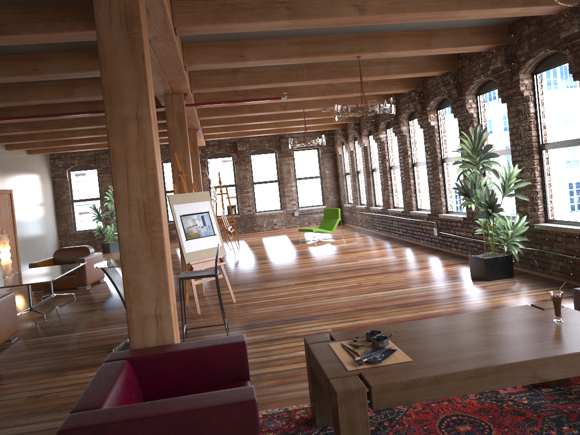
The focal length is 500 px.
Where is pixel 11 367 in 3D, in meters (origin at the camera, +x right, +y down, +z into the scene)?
(-2.78, 1.73, 5.02)

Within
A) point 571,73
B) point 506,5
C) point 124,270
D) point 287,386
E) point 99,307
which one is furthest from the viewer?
point 99,307

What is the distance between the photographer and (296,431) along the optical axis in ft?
10.2

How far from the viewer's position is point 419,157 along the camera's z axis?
10720 mm

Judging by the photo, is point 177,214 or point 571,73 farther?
point 177,214

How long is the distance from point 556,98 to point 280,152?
11.4 m

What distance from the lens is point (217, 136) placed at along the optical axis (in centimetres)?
1492

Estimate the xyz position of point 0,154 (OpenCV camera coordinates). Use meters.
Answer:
(-7.15, -0.99, 12.38)

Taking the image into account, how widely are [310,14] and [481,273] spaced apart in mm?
4135

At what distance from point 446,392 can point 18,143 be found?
514 inches

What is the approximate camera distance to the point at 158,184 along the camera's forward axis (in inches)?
129

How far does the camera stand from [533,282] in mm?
6360

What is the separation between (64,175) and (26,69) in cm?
1103

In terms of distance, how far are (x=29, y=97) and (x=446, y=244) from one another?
744 centimetres

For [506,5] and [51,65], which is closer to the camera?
[506,5]

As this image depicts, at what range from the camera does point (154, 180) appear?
10.7ft

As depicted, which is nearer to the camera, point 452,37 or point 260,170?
point 452,37

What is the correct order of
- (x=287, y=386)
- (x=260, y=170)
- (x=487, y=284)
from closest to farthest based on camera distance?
(x=287, y=386) → (x=487, y=284) → (x=260, y=170)

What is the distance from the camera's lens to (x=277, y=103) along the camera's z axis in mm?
10746

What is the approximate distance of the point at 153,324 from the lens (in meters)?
3.26

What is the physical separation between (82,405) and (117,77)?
1.95m

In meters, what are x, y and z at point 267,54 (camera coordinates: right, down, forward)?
(-0.29, -1.75, 6.30)

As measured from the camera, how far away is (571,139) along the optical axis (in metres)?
6.13
